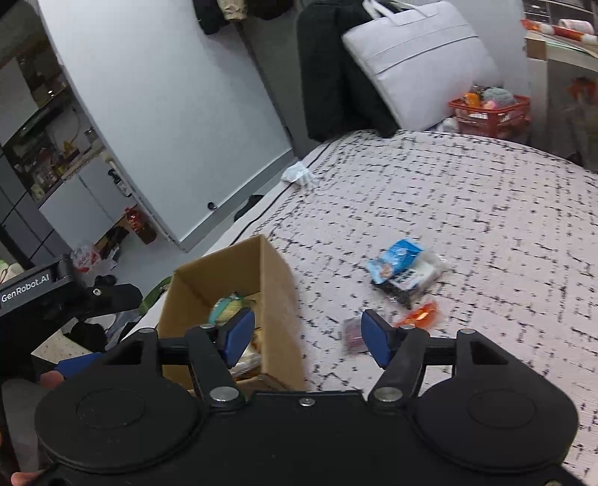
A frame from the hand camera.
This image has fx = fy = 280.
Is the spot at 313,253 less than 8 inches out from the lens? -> No
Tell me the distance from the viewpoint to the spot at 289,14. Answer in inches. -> 37.1 inches
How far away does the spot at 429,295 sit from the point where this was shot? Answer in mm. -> 295 millimetres
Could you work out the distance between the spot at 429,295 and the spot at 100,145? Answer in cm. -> 265.9 centimetres
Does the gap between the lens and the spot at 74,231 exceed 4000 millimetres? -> No
